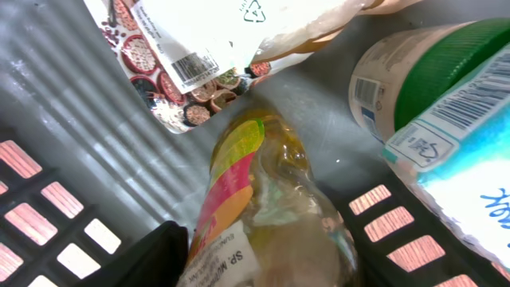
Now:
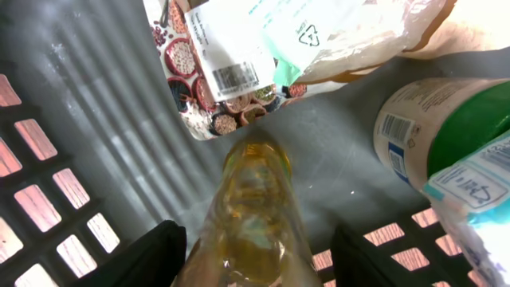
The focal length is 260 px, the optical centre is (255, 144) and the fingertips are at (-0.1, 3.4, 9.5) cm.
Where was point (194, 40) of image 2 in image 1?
[146, 35]
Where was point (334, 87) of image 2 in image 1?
[300, 58]
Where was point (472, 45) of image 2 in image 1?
out of view
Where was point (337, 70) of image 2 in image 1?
[298, 41]
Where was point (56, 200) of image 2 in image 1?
[49, 213]
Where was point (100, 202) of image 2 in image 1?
[94, 209]
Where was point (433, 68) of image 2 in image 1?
[401, 21]
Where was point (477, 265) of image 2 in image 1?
[439, 219]
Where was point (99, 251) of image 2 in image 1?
[100, 253]
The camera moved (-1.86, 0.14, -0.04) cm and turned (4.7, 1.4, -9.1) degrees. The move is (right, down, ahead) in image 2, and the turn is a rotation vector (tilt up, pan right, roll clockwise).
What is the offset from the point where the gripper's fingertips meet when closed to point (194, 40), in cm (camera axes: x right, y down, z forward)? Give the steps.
Match in image 1: (146, 35)
Lens distortion: small
Without the rotation = (146, 35) rotated by (-4.7, -1.4, 9.1) degrees = (159, 43)
Shift in x = 159 - 194 = -35 px
Pixels from centre = 159 - 255 = -96 px
Depth = (focal length * move right - pixels from centre * move ahead) / shift = (260 * (-1.86) - (-96) * (-0.04)) / (-35) = (-483.6 - 3.84) / (-35) = -487.44 / (-35) = 13.9 cm
Right of the camera = (x - centre x) * depth / focal length = (194 - 255) * 13.9 / 260 = -3.3 cm
Down from the camera = (y - centre y) * depth / focal length = (40 - 144) * 13.9 / 260 = -5.6 cm
Offset = (right, down, depth) - fingertips = (-3.3, -5.6, 13.9) - (-0.1, 3.4, 9.5) = (-3.2, -9.0, 4.4) cm
Between the fingers? no
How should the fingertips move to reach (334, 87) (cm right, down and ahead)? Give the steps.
Match in image 1: (300, 58)
Lens distortion: small
Without the rotation = (300, 58) rotated by (-4.7, -1.4, 9.1) degrees = (304, 89)
Shift in x = 304 - 334 = -30 px
Pixels from centre = 304 - 255 = 49 px
Depth = (focal length * move right - pixels from centre * move ahead) / shift = (260 * (-1.86) - 49 * (-0.04)) / (-30) = (-483.6 - (-1.96)) / (-30) = -481.64 / (-30) = 16.1 cm
Right of the camera = (x - centre x) * depth / focal length = (334 - 255) * 16.1 / 260 = 4.9 cm
Down from the camera = (y - centre y) * depth / focal length = (87 - 144) * 16.1 / 260 = -3.5 cm
Offset = (right, down, depth) - fingertips = (4.9, -3.5, 16.1) - (-0.1, 3.4, 9.5) = (5.0, -6.9, 6.6) cm
Between the fingers? no
